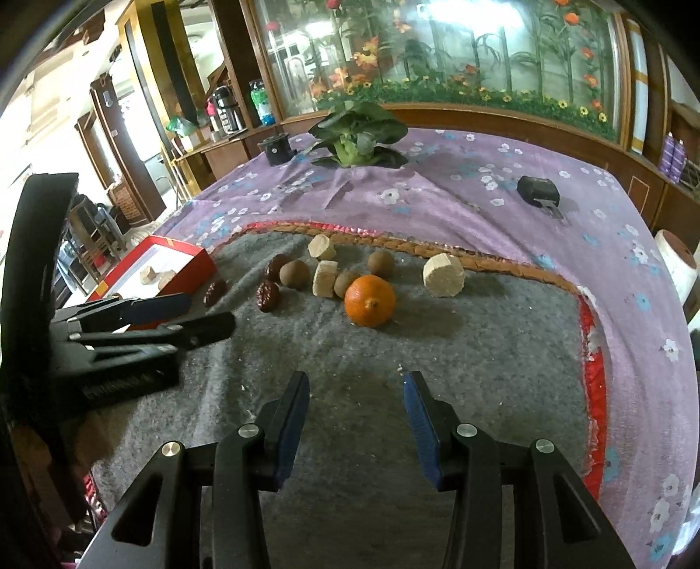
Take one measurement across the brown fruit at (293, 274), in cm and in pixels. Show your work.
Real size: about 2.3 cm
Edges: (291, 287), (297, 259)
Size in pixels = sqrt((297 - 291)^2 + (287 - 259)^2) = 29 px
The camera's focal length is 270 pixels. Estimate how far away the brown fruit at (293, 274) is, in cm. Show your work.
Depth = focal length * real size / size in pixels = 270 * 2.3 / 29 = 21.4 cm
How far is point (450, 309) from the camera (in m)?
0.184
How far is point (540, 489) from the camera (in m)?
0.045
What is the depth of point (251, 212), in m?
0.363
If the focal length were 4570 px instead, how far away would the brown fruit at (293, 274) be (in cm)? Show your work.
Depth = focal length * real size / size in pixels = 4570 * 2.3 / 29 = 362.4 cm
